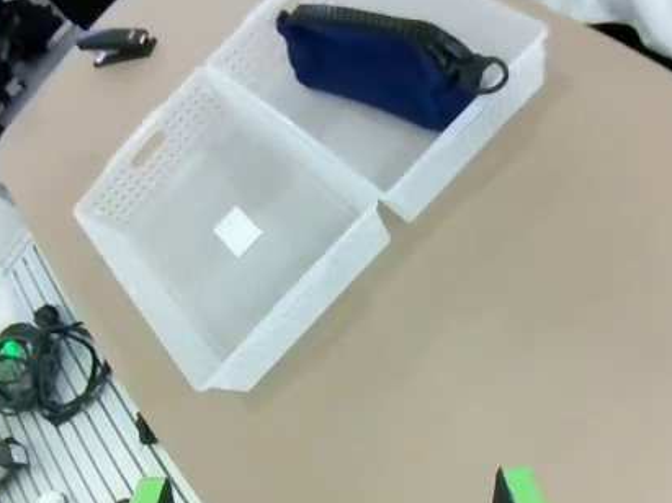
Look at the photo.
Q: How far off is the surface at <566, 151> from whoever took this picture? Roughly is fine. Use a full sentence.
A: The surface at <566, 151> lies at roughly 20 inches from the camera.
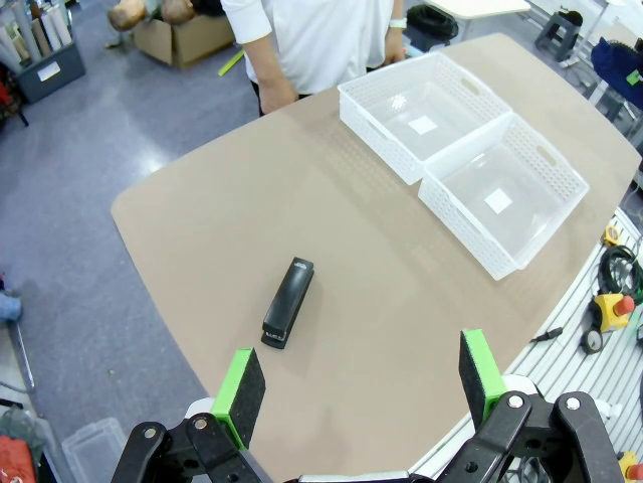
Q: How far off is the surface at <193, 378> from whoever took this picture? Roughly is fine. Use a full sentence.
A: The surface at <193, 378> lies at roughly 50 inches from the camera.
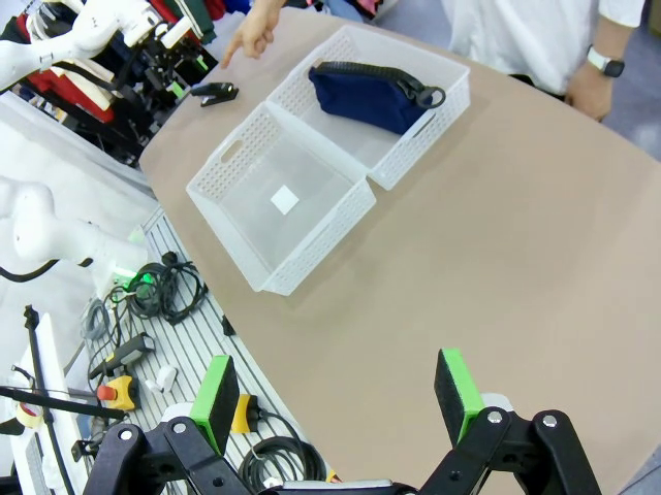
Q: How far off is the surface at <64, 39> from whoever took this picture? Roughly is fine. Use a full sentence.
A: The surface at <64, 39> lies at roughly 24 inches from the camera.
